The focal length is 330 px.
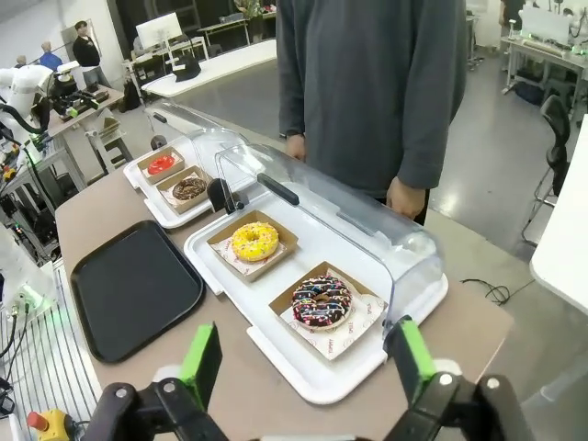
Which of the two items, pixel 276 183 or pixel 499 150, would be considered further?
pixel 499 150

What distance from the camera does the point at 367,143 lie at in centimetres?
70.2

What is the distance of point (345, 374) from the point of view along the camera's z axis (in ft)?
1.424

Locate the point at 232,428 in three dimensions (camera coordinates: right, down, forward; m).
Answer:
(-0.087, 0.286, 0.406)

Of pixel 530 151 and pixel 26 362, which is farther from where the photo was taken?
pixel 530 151

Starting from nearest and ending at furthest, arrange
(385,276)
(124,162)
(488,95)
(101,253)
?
1. (385,276)
2. (101,253)
3. (124,162)
4. (488,95)

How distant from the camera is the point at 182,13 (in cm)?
450.3

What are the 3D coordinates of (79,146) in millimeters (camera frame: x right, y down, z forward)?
(-2695, -1014, 3462)

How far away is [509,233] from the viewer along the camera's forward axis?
169.0cm

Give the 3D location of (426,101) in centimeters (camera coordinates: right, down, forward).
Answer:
(24.6, -23.4, 55.2)

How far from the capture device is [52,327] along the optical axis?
2.400ft

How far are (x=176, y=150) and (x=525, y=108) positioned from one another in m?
3.611

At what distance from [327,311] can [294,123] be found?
2.039 feet

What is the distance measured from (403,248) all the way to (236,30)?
5.460 meters

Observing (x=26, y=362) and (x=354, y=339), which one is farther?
(x=26, y=362)

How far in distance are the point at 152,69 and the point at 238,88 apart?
1.354 metres

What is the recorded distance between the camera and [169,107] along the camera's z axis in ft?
2.894

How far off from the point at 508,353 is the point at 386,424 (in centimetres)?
116.2

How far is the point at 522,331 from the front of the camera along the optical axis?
3.985ft

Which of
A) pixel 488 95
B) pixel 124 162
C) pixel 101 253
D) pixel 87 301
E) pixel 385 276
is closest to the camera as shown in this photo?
pixel 385 276

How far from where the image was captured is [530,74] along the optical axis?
301.9 centimetres

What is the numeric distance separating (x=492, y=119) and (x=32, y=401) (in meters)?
3.691

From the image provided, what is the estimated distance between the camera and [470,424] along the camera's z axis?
0.083 meters
